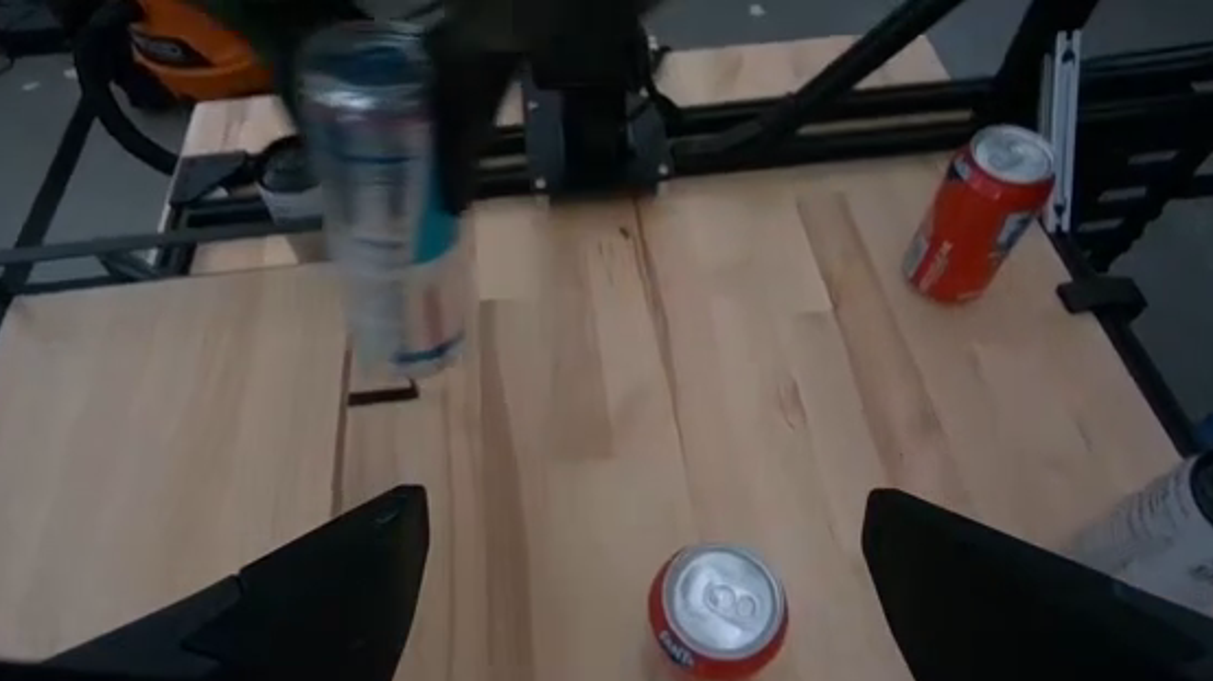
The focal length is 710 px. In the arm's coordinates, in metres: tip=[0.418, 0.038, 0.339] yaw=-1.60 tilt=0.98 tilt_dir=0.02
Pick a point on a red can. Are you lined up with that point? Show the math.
Red can: at (717, 614)
Spot straight below the gripper: below the picture
Gap right in the picture ≈ 0.030 m
Gap up in the picture ≈ 0.062 m
Picture right, in the arm's axes = (cos(yaw), sin(yaw)) = (cos(-1.60), sin(-1.60)) = (-0.029, -1.000)
Picture up, in the arm's axes = (-sin(yaw), cos(yaw)) = (1.000, -0.029)
Move = gap right × picture right + gap up × picture up = 0.030 × (-0.029, -1.000) + 0.062 × (1.000, -0.029) = (0.061, -0.032) m
Target = tip + move = (0.418, 0.038) + (0.061, -0.032) = (0.479, 0.006) m
Distance to move = √(0.061² + (-0.032)²) = 0.069 m
Lined up (within 0.02 m)? 0.069 ≥ 0.02, so no
